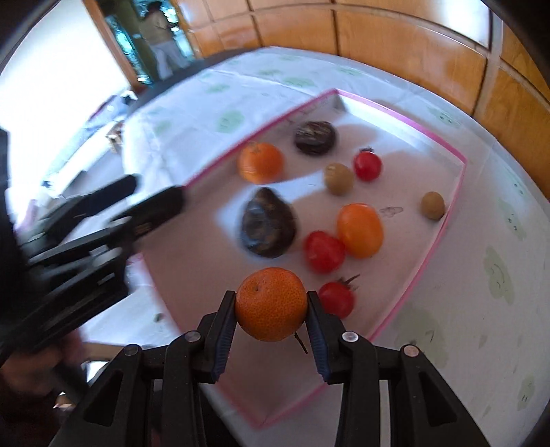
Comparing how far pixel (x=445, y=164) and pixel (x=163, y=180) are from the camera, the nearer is pixel (x=445, y=164).
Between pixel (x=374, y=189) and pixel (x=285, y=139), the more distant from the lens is pixel (x=285, y=139).
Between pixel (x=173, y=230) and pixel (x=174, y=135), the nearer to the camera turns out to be pixel (x=173, y=230).
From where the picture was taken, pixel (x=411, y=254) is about 14 centimeters away.
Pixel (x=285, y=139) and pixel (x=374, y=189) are 11 centimeters apart.
